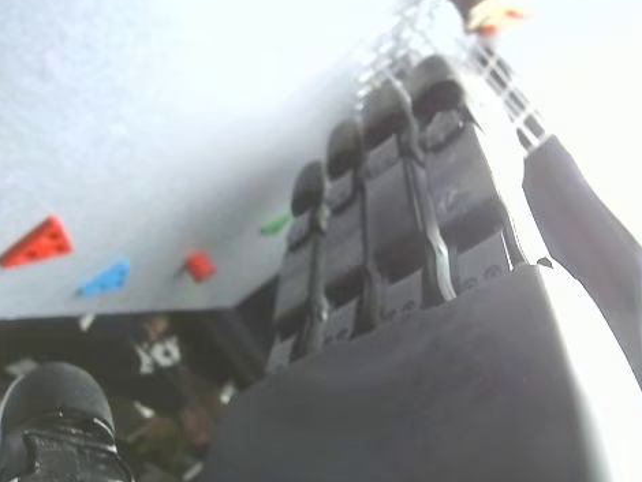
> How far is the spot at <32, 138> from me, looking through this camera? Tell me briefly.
25.7 cm from the camera.
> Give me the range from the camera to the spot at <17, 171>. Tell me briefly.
Estimated at 27.0 cm.
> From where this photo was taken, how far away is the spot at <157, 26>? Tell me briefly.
About 24.9 cm.
